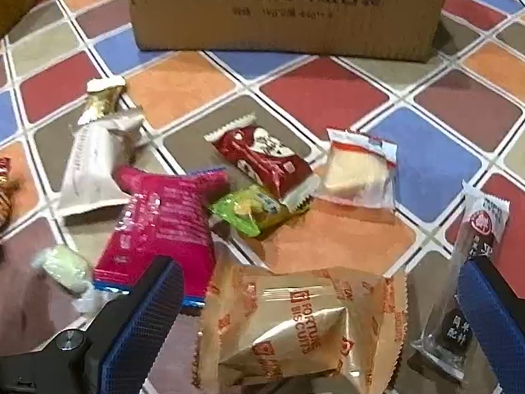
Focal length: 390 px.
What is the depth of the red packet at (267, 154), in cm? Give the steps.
Real span: about 2.4 cm
Edges: (249, 176), (280, 141)
Span in the image = sqrt((280 - 249)^2 + (176 - 141)^2) = 47 px
Distance from the camera = focal length * real span / span in the image = 390 * 2.4 / 47 = 19.9 cm
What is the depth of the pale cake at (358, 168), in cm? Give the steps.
Real span: about 3.9 cm
Edges: (322, 165), (395, 173)
Span in the image = sqrt((395 - 322)^2 + (173 - 165)^2) = 73 px
Distance from the camera = focal length * real span / span in the image = 390 * 3.9 / 73 = 20.8 cm
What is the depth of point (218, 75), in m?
0.271
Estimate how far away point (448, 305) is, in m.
0.155
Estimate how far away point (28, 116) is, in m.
0.229
